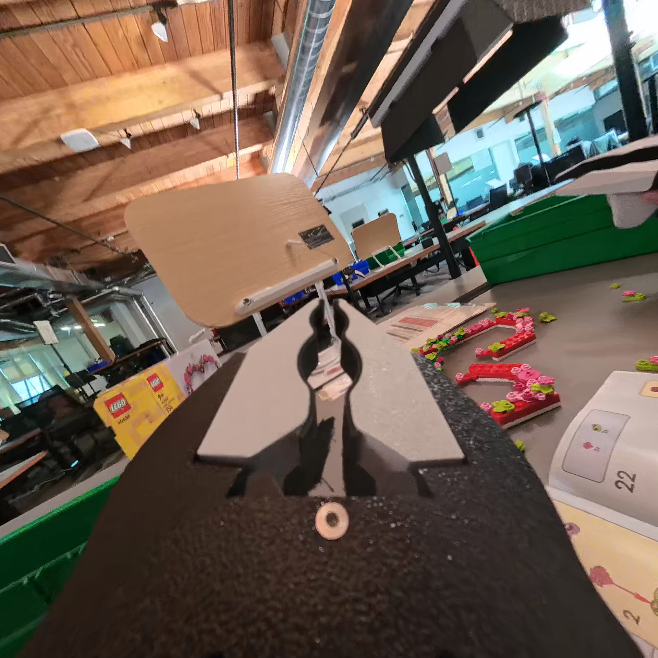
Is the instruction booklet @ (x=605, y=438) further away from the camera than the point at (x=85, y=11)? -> no
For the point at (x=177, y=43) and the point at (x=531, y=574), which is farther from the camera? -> the point at (x=177, y=43)
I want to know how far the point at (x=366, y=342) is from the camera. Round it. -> 10 cm
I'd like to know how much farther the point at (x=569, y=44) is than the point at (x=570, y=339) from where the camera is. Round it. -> 422 cm
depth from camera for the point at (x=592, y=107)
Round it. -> 486 cm
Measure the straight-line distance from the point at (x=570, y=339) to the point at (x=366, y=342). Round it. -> 28 cm
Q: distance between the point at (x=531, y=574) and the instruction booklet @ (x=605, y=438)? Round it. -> 17 cm
